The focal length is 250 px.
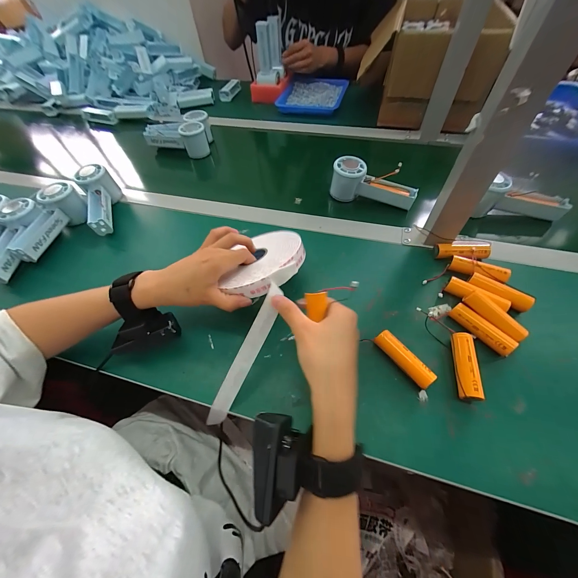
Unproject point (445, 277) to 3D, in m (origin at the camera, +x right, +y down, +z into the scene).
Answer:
(0.223, -0.017, 0.360)

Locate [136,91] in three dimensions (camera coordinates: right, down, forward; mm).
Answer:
(-439, -568, 725)

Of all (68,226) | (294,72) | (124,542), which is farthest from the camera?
(294,72)

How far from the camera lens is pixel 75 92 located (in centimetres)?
78.5

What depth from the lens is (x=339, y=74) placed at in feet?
2.584

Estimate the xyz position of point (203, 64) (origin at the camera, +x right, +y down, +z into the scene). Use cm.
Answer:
(-29.2, -76.4, 85.7)

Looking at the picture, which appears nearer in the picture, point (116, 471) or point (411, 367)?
point (116, 471)

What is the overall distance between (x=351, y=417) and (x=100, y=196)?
0.558 m

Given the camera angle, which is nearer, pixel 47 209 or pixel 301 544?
pixel 301 544

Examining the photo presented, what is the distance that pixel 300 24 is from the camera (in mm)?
781

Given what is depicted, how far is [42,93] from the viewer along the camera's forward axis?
0.777 m

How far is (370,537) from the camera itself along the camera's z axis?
0.511 metres

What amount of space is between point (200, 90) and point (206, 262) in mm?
766

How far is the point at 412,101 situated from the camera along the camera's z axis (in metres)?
0.561

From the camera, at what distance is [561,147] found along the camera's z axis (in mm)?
515

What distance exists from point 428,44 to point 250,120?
1.378 feet

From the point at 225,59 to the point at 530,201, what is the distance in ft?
3.414

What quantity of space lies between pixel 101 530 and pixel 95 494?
25 millimetres

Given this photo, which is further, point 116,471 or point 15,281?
point 15,281

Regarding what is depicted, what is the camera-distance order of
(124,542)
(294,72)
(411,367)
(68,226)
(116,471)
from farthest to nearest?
(294,72) → (68,226) → (411,367) → (116,471) → (124,542)

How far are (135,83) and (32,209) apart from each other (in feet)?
1.754

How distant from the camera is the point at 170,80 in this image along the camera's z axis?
2.541 ft

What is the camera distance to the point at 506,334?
288mm
